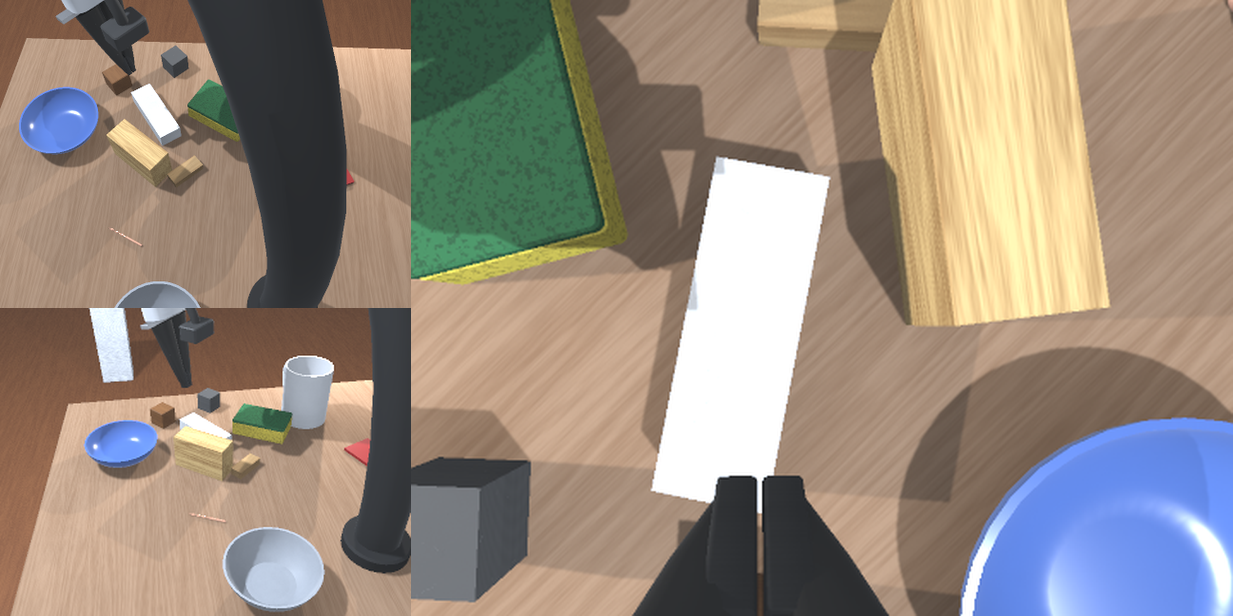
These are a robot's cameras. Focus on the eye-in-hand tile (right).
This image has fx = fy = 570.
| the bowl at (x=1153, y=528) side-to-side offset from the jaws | right 13.1 centimetres |
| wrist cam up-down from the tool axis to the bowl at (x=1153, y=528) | down 5.8 centimetres |
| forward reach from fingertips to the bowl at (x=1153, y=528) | 8.4 centimetres |
